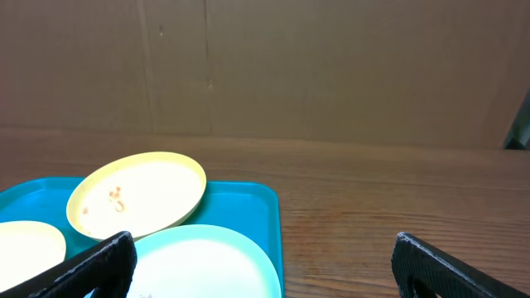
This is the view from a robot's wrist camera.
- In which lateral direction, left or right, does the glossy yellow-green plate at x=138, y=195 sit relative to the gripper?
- Easy: left.
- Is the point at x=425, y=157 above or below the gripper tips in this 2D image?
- In the 2D image, the point at x=425, y=157 is above the gripper tips.
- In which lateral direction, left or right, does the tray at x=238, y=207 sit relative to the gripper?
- Easy: left.
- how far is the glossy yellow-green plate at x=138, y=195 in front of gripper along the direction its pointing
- 268mm more.
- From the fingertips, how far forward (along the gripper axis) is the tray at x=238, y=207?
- Something like 252mm.
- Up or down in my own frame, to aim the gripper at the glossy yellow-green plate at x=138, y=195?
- You'd move down.
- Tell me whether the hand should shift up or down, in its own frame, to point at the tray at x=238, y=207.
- The gripper should go down.
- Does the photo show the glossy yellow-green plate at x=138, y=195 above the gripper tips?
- Yes.
